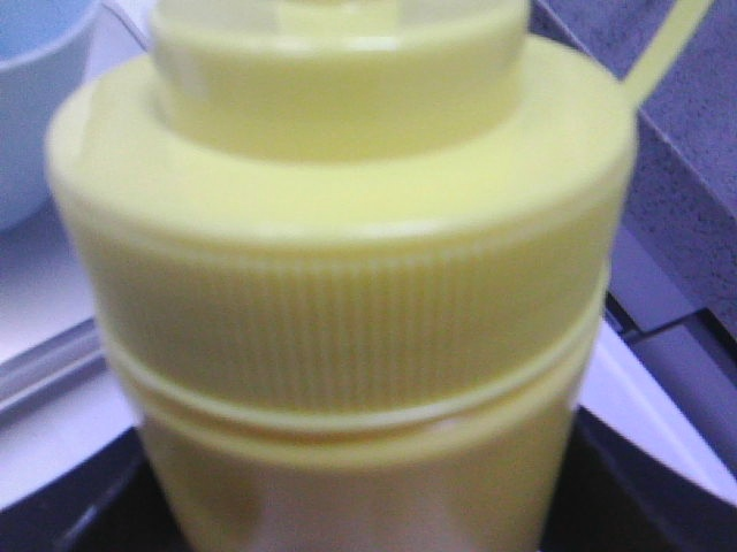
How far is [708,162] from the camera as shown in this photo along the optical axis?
0.272 metres

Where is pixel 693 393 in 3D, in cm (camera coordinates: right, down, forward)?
(18.8, 7.5, 32.7)

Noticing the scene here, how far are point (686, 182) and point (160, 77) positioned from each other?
0.269 m

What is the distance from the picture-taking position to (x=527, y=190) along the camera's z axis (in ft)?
0.197

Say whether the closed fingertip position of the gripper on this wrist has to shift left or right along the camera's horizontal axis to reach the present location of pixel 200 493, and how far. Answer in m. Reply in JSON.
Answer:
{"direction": "left", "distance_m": 0.017}

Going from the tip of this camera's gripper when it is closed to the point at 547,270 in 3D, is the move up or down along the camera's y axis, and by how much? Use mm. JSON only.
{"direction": "up", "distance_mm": 31}

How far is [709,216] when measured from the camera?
266 mm

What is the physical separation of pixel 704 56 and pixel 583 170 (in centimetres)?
26.7

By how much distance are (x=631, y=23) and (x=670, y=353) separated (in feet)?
0.609

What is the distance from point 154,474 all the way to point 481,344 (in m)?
0.032

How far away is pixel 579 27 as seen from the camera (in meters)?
0.283

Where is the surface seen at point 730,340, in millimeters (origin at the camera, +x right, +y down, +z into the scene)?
(195, 42, 305)

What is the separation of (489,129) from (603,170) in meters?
0.109

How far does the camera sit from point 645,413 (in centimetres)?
31.5

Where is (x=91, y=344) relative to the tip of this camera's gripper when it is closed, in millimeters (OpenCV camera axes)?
(-88, -6, 62)

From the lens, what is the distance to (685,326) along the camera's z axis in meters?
0.316

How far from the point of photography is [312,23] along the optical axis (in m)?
0.055

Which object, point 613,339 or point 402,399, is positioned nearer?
point 402,399

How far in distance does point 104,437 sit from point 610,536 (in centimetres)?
17.7

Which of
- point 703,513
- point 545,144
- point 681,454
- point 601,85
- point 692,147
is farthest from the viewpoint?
point 681,454

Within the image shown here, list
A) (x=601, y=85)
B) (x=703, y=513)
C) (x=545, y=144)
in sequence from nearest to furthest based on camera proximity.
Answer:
(x=703, y=513), (x=545, y=144), (x=601, y=85)

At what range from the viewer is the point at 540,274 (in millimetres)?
57

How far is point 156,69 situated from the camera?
2.44 inches

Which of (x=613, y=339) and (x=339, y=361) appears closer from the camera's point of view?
(x=339, y=361)

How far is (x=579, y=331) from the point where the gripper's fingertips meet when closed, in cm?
9.5

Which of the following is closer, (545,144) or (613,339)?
(545,144)

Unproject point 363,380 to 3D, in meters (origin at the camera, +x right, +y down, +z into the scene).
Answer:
(0.000, 0.010, 0.047)
